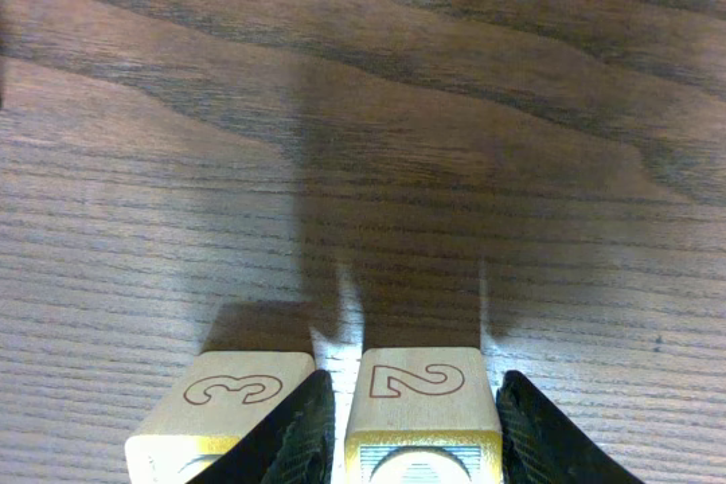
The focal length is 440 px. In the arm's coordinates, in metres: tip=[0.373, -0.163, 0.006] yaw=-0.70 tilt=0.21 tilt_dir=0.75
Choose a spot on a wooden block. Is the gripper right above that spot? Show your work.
Wooden block: pixel (425, 428)
Going straight down, the gripper lands at: (407, 396)
Gap right in the image ≈ 0.002 m
Gap up in the image ≈ 0.007 m (measured in the arm's xy plane; from this camera angle, the point appears below the landing spot)
Image right, in the arm's axes = (cos(yaw), sin(yaw)) = (cos(-0.70), sin(-0.70)) = (0.765, -0.644)
Image up, in the arm's axes = (-sin(yaw), cos(yaw)) = (0.644, 0.765)
Move = gap right × image right + gap up × image up = 0.002 × (0.765, -0.644) + 0.007 × (0.644, 0.765) = (0.006, 0.004) m
Target = tip + move = (0.373, -0.163) + (0.006, 0.004) = (0.379, -0.159) m
Distance to move = √(0.006² + 0.004²) = 0.007 m
Lined up (within 0.02 m)? 0.007 < 0.02, so yes
